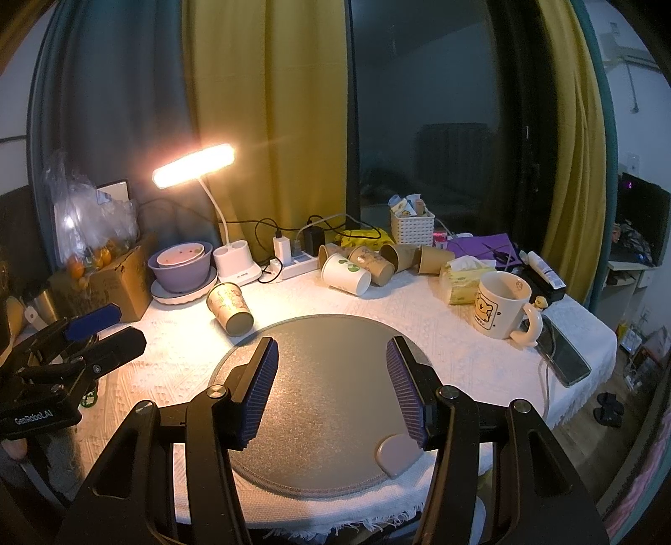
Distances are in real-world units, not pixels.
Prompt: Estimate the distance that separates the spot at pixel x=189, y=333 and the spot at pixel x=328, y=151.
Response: They're about 48.2 centimetres apart.

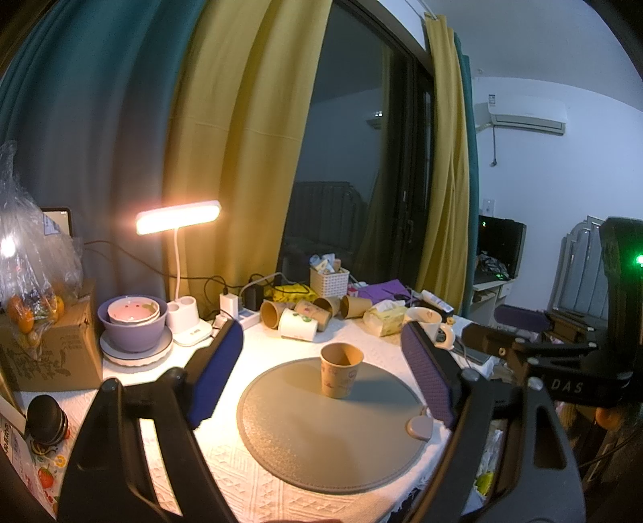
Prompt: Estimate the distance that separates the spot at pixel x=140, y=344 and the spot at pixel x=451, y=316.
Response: They're about 84.4 centimetres apart.

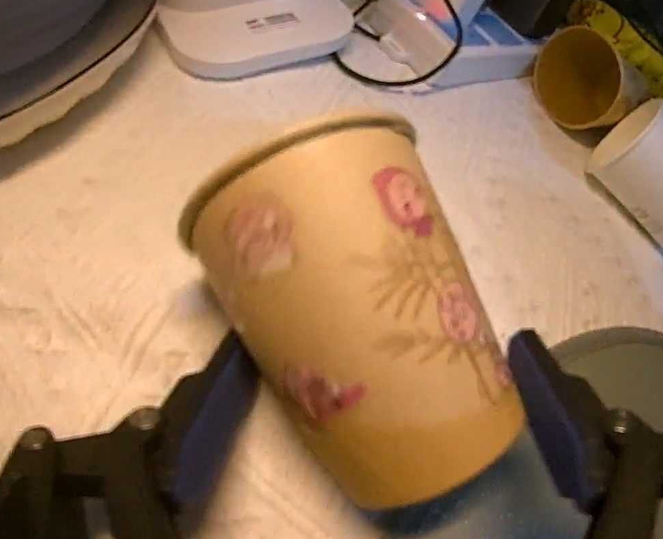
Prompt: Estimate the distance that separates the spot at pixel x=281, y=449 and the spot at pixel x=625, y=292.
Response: They're about 19.2 centimetres apart.

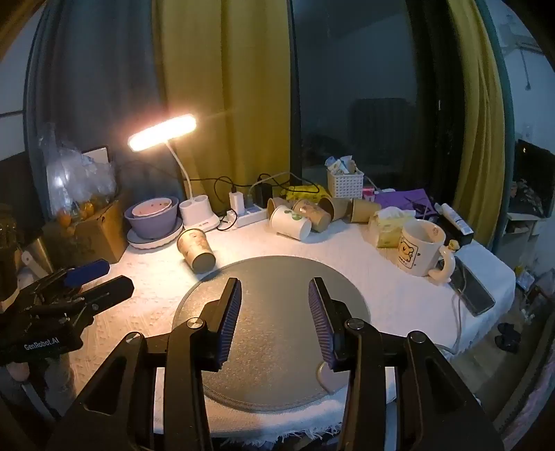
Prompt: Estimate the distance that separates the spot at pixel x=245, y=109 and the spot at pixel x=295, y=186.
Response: They're about 28.2 centimetres apart.

